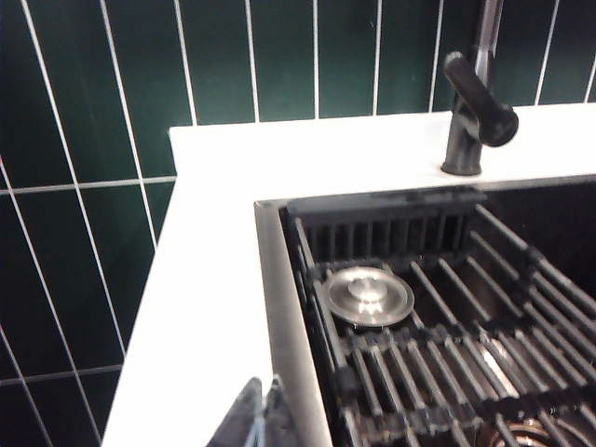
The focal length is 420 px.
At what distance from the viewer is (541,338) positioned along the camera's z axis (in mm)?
358

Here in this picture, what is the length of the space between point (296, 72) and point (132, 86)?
0.633ft

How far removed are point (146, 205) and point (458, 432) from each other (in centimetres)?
44.6

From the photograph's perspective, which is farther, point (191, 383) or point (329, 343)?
point (329, 343)

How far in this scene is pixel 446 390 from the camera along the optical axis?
323mm

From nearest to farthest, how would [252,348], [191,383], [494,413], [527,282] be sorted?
[191,383] → [252,348] → [494,413] → [527,282]

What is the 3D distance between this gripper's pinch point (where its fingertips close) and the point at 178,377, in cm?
16.8

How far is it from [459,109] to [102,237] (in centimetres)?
47.8

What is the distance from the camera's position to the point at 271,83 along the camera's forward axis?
519 mm

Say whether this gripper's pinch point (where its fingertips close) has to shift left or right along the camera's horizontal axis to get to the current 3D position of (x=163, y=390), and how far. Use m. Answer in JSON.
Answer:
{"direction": "left", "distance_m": 0.069}

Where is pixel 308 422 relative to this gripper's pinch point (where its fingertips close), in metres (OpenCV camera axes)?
(0.011, 0.061, 0.118)

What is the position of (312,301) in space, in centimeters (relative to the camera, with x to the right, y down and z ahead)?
(0.5, 6.0, 33.0)

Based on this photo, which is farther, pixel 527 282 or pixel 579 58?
pixel 579 58

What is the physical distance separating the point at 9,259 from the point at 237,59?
398 mm

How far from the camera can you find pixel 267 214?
425 mm

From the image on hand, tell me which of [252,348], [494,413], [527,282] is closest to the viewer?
[252,348]

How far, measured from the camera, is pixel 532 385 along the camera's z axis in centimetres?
32.6

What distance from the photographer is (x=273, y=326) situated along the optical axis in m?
0.277

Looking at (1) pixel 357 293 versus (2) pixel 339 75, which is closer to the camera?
(1) pixel 357 293

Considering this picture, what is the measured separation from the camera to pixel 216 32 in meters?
0.483

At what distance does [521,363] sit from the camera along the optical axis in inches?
13.24

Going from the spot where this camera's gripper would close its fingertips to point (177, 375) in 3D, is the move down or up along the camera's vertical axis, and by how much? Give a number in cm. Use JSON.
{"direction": "down", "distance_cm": 4.9}

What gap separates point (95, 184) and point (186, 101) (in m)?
0.158

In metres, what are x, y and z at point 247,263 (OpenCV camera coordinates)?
(-0.049, 0.032, 0.350)

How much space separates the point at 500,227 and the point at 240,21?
1.174 feet

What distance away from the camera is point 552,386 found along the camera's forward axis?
32.4 cm

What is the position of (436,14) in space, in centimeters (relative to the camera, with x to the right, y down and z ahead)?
(15.7, -25.4, 51.2)
